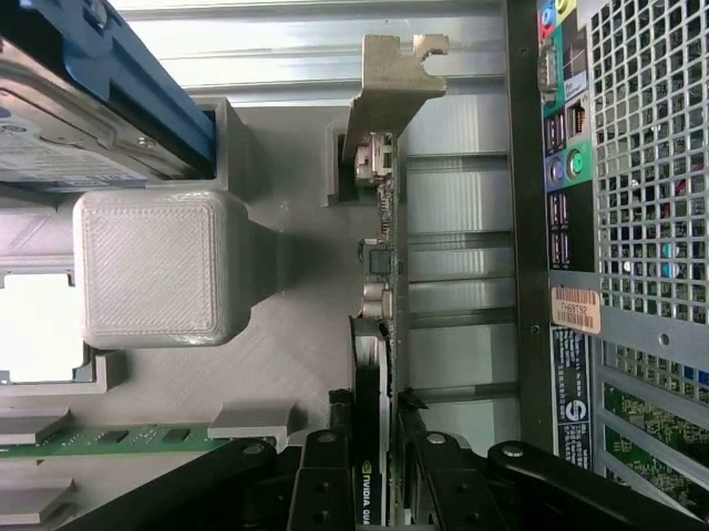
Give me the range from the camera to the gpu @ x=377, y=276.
Maybe 152 mm.
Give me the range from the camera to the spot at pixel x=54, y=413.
Maybe 212 mm.
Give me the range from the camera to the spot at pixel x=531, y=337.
Maybe 212 mm.
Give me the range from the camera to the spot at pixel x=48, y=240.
Maybe 210 mm.
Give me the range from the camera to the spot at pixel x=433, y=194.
Maybe 226 mm.
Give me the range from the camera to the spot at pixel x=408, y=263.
Maybe 227 mm.
